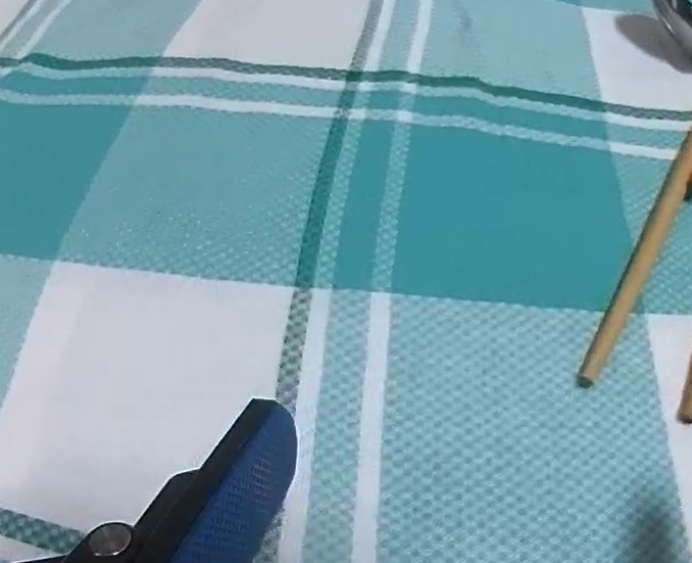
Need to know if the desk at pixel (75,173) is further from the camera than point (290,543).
yes

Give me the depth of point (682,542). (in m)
0.12m

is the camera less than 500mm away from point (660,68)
yes

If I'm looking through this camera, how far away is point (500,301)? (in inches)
7in

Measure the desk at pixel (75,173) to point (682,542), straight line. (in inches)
8in

